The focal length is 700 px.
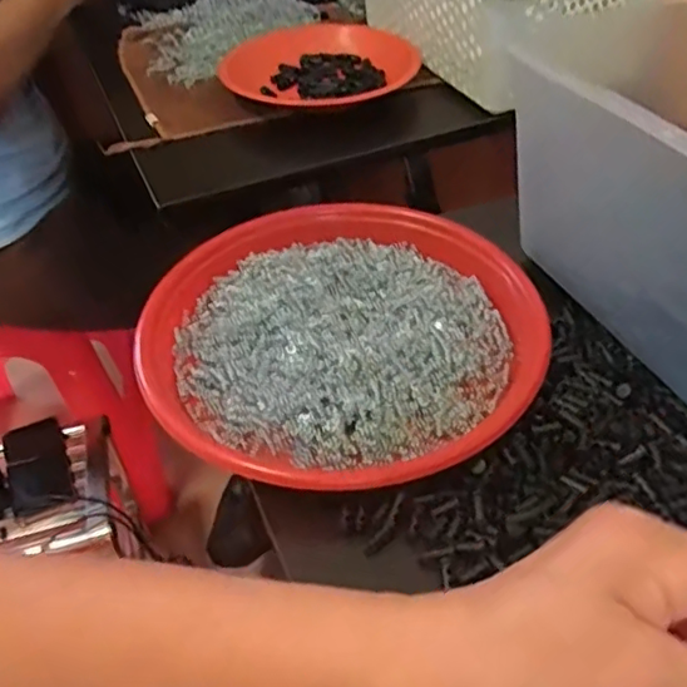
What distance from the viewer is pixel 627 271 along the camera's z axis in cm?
41.0

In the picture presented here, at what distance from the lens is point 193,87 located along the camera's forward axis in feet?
2.401

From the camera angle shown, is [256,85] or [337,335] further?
[256,85]

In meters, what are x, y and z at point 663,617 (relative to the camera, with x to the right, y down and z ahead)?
(0.099, 0.084, 0.216)

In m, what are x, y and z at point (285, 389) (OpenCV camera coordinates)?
(-0.033, 0.026, 0.394)

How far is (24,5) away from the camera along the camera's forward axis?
2.400ft

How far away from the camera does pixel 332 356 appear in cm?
40.1

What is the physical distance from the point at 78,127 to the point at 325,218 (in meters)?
0.806

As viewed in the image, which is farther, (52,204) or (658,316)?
(52,204)

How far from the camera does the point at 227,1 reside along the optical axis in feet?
2.809

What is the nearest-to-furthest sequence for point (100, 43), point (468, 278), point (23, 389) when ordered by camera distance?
point (468, 278), point (100, 43), point (23, 389)

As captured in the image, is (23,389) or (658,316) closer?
(658,316)

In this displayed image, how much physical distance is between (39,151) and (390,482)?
0.744 meters

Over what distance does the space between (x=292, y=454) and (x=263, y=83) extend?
463mm

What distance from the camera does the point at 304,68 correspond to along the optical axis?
743 mm

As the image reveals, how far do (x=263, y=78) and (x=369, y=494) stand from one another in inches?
20.10

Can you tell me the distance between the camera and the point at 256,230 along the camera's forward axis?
1.623 ft

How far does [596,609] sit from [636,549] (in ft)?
0.072

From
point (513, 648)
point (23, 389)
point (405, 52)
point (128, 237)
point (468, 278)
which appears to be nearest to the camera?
point (513, 648)

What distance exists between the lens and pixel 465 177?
31.83 inches

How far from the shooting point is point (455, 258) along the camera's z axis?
0.488 m

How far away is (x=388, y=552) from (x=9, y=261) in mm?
721

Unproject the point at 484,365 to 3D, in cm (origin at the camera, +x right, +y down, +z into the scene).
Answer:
(8.4, 1.3, 41.7)
